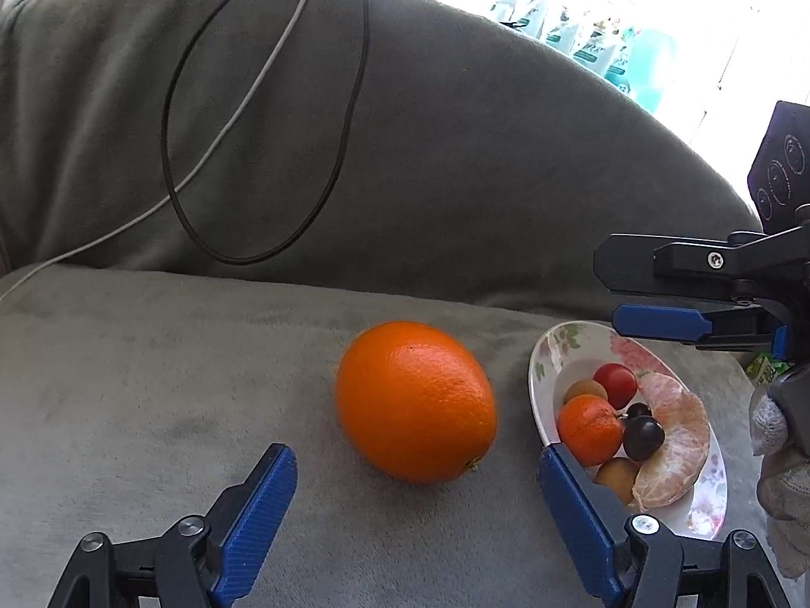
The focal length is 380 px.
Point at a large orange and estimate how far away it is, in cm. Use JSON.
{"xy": [413, 397], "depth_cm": 13.2}
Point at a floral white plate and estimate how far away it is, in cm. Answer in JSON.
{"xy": [567, 355], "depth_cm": 23.5}
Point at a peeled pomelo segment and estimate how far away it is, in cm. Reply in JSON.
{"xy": [670, 472], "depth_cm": 15.8}
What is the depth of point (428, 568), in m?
0.137
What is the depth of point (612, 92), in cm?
19.2
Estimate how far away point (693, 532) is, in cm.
15.6
